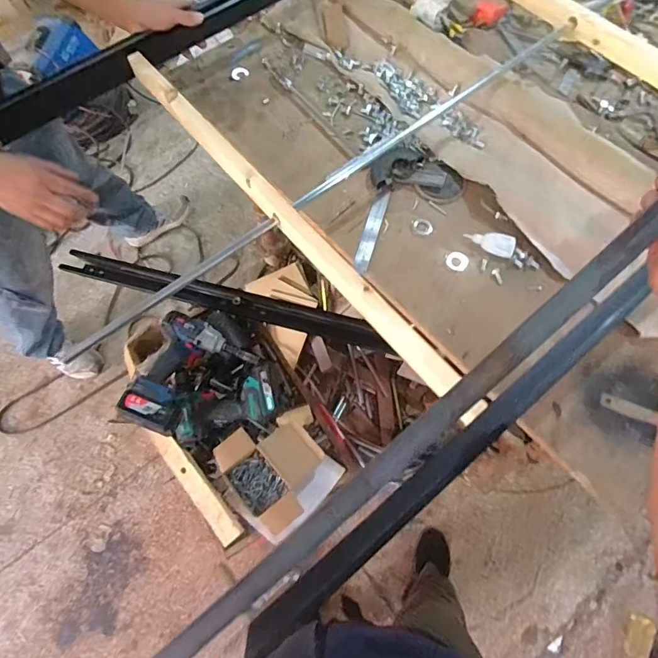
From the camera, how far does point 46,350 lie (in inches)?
61.26

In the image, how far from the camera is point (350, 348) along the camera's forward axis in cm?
159.1

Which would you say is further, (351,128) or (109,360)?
(109,360)

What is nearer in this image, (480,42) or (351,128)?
(351,128)

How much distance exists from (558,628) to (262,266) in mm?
1574

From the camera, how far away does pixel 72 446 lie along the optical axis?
5.132 ft

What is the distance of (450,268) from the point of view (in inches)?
31.71

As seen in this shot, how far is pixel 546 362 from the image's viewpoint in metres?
0.59

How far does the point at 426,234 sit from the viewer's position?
839 millimetres

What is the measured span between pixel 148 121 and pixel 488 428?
230.7 centimetres

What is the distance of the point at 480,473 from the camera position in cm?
131.3

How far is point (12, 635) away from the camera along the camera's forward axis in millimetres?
1344

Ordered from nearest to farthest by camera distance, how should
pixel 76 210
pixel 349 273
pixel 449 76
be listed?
1. pixel 349 273
2. pixel 76 210
3. pixel 449 76

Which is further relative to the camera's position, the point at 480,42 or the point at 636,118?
the point at 480,42

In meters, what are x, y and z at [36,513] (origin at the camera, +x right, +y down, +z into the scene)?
(-0.963, 0.608, 1.475)

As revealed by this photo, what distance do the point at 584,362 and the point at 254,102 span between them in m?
0.84

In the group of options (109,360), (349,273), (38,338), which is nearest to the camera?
(349,273)

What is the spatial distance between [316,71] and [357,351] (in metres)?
0.89

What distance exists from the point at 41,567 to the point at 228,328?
3.458 ft

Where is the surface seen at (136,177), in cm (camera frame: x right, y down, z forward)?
(-88.4, -69.7, 205.3)

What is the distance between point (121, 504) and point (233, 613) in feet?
4.19

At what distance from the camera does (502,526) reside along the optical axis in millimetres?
1413

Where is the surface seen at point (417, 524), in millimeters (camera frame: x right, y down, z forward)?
(275, 609, 1391)
